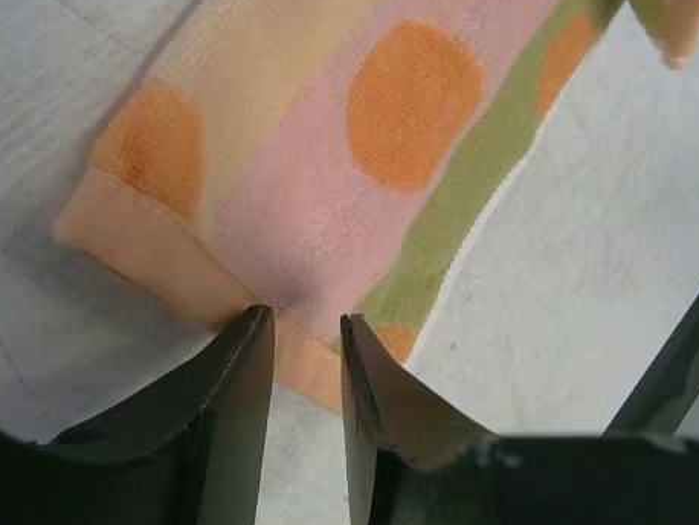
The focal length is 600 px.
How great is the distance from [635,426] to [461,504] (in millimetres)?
456

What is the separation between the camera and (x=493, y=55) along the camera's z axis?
18.5cm

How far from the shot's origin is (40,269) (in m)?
0.12

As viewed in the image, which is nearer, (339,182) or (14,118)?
(14,118)

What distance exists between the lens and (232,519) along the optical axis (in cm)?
9.5

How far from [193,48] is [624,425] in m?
0.40

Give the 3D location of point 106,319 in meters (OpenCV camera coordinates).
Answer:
(-0.056, 0.013, 0.135)

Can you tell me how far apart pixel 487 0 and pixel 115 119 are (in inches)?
4.56

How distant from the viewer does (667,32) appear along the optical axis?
0.724ft

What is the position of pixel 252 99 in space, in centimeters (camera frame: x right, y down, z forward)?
(-2.2, -3.7, 13.6)

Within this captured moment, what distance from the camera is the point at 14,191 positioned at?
113mm

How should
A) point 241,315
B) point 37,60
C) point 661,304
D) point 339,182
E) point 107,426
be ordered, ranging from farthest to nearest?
point 661,304 > point 339,182 > point 241,315 > point 37,60 > point 107,426

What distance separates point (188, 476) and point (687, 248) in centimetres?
39.7

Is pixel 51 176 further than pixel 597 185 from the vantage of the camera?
No

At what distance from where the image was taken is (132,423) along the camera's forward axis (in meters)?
0.08

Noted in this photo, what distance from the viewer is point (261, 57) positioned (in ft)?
0.44

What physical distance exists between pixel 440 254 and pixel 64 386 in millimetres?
121

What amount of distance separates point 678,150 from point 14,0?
326 millimetres

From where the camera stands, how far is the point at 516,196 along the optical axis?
0.23 metres

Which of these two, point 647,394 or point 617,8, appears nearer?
point 617,8

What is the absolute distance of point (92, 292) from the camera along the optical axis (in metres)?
0.13

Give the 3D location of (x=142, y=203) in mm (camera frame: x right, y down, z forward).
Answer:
(-42, -12, 120)

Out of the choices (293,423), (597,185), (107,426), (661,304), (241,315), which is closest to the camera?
(107,426)
